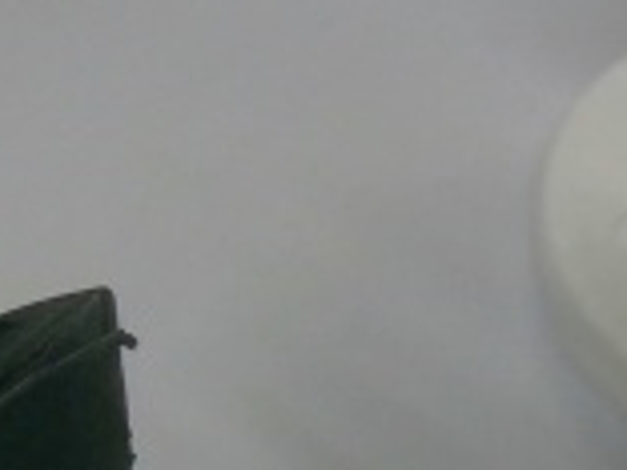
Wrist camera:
(1) At what distance from the camera does the spot at column 255, row 174 appear?
Solution: Looks like 244 mm.
(2) At what distance from the camera does the spot at column 472, row 235 appear?
Solution: I'd estimate 215 mm.
(3) Figure out the depth difference between the spot at column 379, row 194 and the closer spot at column 576, row 226
Solution: Around 56 mm, I think.
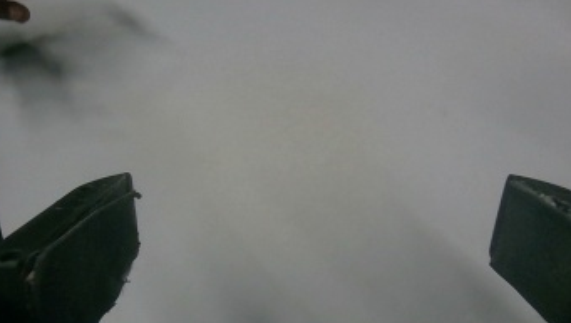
(4) At what distance from the camera does the spot at column 136, row 312 appear?
Solution: Looks like 166 mm.
(5) At what distance from the camera does the spot at column 503, row 117 appear?
Solution: I'd estimate 232 mm.
(6) Figure out the depth difference between the spot at column 56, row 51 and the closer spot at column 22, row 246
Solution: Around 281 mm, I think.
